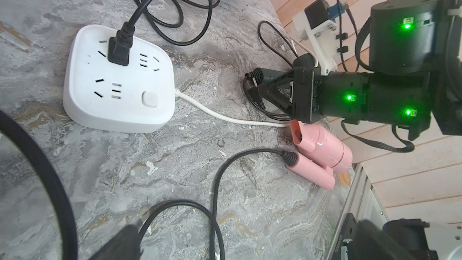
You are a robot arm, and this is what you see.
Question: Next target the power strip located at 119,98: what gripper-frame move gets the fingertips there?
Answer: left by 12 centimeters, up by 0 centimeters, forward by 13 centimeters

